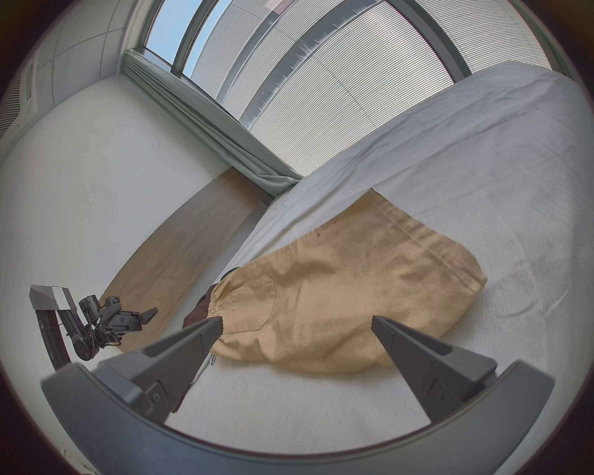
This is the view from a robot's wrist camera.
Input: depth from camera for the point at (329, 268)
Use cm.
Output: Somewhere near 25.1 centimeters.
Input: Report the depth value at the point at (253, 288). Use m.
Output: The point at (253, 288) sits about 0.348 meters away.
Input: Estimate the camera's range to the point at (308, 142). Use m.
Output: Around 1.003 meters.
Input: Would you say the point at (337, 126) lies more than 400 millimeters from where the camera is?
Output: Yes
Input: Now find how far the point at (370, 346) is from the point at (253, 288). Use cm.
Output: Close to 28.5 centimeters.
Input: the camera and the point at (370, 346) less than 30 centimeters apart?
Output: Yes
